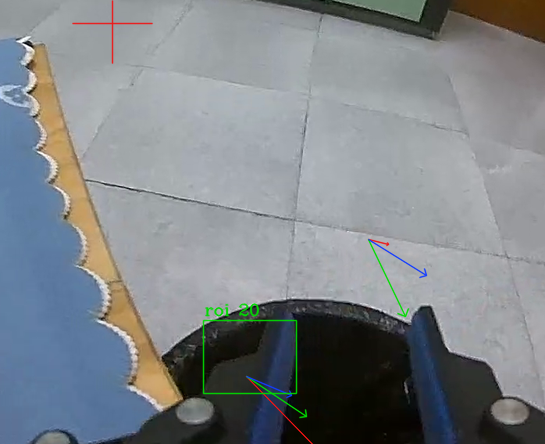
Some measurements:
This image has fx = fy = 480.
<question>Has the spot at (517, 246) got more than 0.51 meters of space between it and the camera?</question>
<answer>yes</answer>
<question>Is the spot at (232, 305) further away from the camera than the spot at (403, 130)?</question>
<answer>no</answer>
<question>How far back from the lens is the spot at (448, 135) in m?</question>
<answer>about 1.3 meters</answer>
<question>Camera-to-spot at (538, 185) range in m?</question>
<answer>about 1.2 meters</answer>
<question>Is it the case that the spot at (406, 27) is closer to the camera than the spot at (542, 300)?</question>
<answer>no</answer>
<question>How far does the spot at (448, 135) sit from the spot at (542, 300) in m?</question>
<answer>about 0.6 meters</answer>
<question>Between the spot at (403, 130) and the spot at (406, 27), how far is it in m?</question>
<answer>about 0.8 meters</answer>
